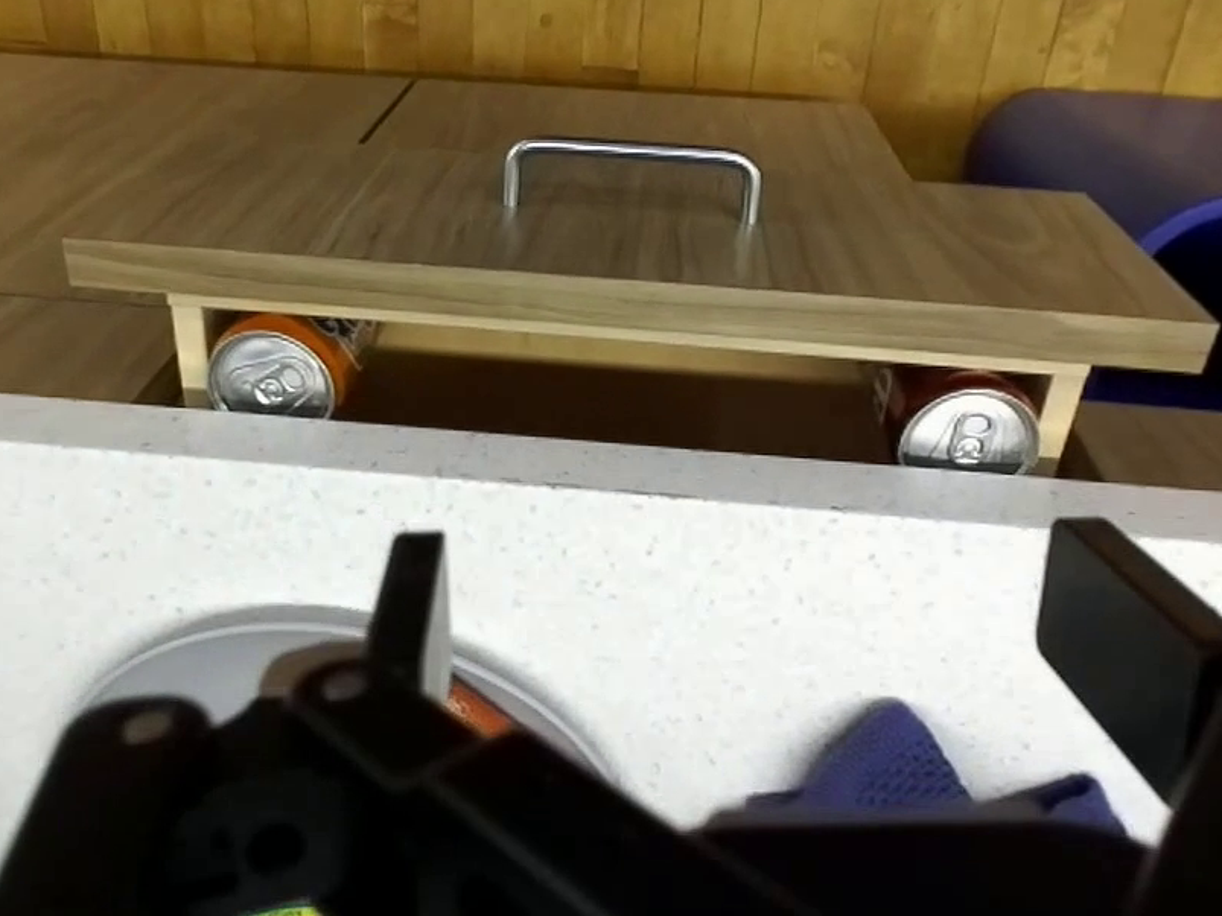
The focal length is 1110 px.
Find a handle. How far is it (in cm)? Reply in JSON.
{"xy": [699, 155], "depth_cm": 46.0}
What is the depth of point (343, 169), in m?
0.513
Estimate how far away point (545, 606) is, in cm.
43.4
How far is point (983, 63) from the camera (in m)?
1.102
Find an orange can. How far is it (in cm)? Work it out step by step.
Pixel: (286, 356)
Edge pixels: (210, 358), (360, 371)
Apparent size = √((360 - 210)² + (371 - 358)²) = 151 px
Physical size ≈ 6.1 cm
Depth = focal length · physical size / apparent size = 1110 · 6.1 / 151 = 44.8 cm
